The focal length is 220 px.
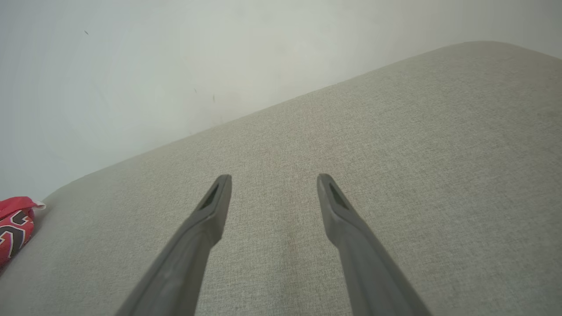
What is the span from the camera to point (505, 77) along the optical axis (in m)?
0.24

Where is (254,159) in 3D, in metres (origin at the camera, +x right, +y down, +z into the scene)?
(-0.032, 0.002, 0.273)

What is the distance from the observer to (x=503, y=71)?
0.840ft

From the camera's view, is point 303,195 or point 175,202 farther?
point 175,202

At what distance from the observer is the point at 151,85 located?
524 mm

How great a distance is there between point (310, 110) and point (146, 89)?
439mm

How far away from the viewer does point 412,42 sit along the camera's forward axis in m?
0.48

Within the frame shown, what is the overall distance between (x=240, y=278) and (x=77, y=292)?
7.62 inches

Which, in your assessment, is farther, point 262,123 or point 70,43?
point 70,43

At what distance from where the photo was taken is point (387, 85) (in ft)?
1.01

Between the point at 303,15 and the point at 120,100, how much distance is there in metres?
0.49

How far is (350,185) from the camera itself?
0.650ft

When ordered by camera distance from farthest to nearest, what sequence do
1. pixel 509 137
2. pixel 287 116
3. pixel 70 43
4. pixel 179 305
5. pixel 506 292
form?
pixel 70 43
pixel 287 116
pixel 509 137
pixel 506 292
pixel 179 305

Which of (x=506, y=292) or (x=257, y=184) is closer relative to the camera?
(x=506, y=292)

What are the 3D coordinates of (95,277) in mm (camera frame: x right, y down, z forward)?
(-196, 128, 221)

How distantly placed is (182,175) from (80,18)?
1.453 feet

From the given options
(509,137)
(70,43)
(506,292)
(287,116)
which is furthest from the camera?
(70,43)

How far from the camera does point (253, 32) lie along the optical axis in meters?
0.46

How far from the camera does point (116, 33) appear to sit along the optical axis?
1.477 feet

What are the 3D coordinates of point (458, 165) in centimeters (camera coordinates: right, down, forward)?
(15.1, 0.7, 17.8)

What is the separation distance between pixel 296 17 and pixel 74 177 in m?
0.85

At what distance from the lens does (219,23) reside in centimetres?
44.9

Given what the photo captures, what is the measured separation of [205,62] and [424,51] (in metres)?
0.51
